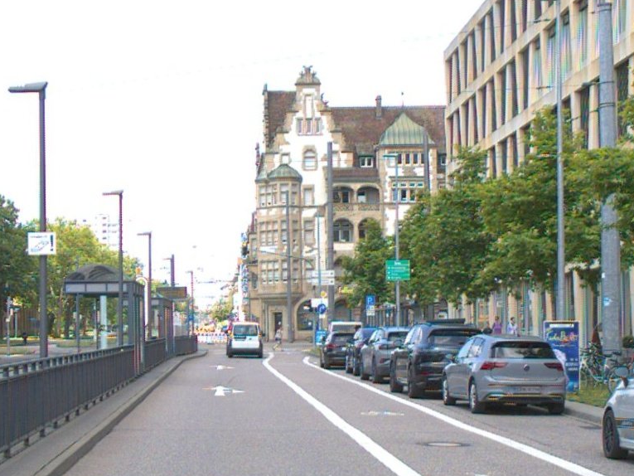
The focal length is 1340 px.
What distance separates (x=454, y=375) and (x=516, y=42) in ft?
148

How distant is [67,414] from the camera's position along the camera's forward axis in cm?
1944

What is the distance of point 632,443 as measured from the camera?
630 inches

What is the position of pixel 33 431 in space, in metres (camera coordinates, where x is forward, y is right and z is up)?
(15.90, -3.41, -2.22)

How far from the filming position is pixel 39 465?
1372 cm

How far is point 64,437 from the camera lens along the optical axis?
1737cm

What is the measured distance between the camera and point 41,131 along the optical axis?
61.6 feet

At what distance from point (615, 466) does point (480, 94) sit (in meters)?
66.7

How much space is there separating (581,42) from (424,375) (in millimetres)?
32953

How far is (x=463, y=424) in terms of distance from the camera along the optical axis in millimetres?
22629

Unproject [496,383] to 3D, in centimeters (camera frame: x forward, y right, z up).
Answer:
(2499, 333, -259)

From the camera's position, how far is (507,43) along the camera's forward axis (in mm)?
73067

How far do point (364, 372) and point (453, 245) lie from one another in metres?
10.6

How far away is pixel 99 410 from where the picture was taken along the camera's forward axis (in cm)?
2303

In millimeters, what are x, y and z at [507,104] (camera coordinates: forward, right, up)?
(72884, 10202, 6769)

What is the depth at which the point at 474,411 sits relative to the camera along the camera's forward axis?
1012 inches
